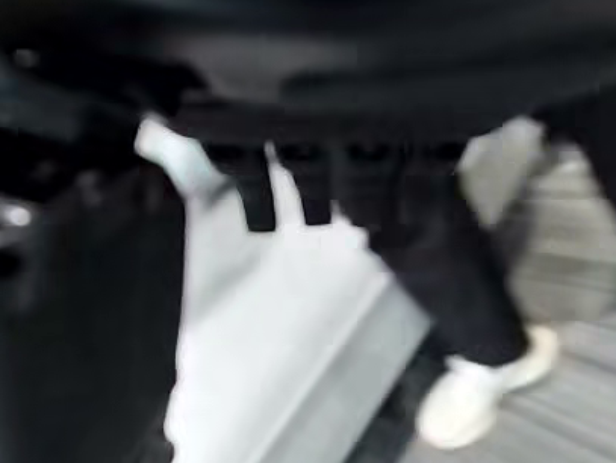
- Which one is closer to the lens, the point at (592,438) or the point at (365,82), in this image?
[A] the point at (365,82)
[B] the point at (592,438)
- [A] the point at (365,82)
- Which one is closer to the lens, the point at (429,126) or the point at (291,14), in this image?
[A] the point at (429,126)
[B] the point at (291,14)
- [B] the point at (291,14)
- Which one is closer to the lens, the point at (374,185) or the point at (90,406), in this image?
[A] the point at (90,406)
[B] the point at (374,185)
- [A] the point at (90,406)
